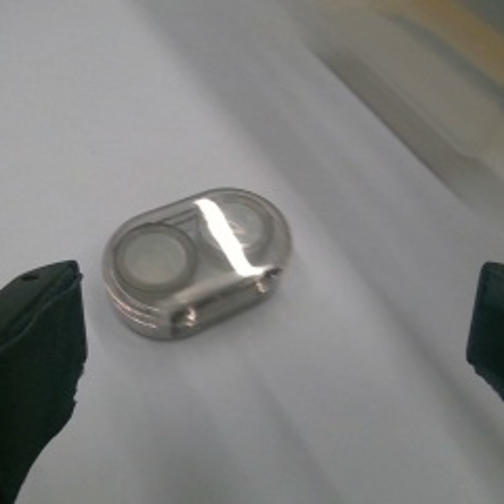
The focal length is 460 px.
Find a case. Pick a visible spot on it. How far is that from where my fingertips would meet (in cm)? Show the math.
Where the fingertips would meet: at (272, 278), depth ~ 11.2 cm
Case: at (198, 259), depth ~ 14.8 cm
Forward = object depth - fingertip depth = 14.8 - 11.2 = 3.6 cm
Right of the fingertips ~ -2.1 cm
Down from the fingertips ~ -0.4 cm
Total distance = sqrt(forward**2 + right**2 + down**2) = sqrt(3.6**2 + (-2.1)**2 + (-0.4)**2) = 4.2 cm
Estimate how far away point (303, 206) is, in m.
0.185
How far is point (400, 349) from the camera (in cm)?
15.5
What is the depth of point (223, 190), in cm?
17.0
